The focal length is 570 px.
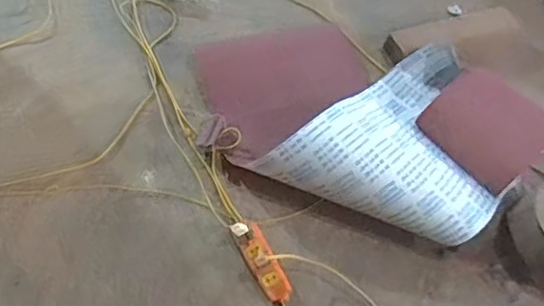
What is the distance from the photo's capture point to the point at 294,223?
146.3 centimetres

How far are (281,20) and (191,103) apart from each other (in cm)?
39.4

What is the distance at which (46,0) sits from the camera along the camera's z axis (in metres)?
1.658

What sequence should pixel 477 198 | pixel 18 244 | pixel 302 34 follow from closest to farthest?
pixel 18 244
pixel 477 198
pixel 302 34

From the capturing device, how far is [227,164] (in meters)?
1.490

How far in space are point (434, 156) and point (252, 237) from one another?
0.522 metres

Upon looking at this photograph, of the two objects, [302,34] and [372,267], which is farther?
[302,34]

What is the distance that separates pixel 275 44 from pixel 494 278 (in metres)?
0.873

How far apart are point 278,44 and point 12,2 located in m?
0.817

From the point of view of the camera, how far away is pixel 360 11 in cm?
205.4

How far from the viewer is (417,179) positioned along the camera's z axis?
1424 millimetres

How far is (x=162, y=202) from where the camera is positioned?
1.421 metres

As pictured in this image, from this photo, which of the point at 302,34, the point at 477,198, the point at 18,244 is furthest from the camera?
the point at 302,34

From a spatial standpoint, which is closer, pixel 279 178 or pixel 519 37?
pixel 279 178

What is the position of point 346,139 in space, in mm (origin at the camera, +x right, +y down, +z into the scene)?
(169, -32, 1391)

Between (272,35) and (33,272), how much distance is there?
0.976m

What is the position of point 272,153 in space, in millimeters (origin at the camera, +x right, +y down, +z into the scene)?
(-2, 2, 1378)

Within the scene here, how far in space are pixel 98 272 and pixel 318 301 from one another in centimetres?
52.6

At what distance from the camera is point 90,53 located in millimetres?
1582

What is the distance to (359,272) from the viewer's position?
4.663 ft

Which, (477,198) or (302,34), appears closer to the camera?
(477,198)

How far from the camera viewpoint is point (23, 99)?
1511mm

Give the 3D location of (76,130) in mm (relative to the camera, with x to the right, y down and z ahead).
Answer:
(-530, -61, 1497)
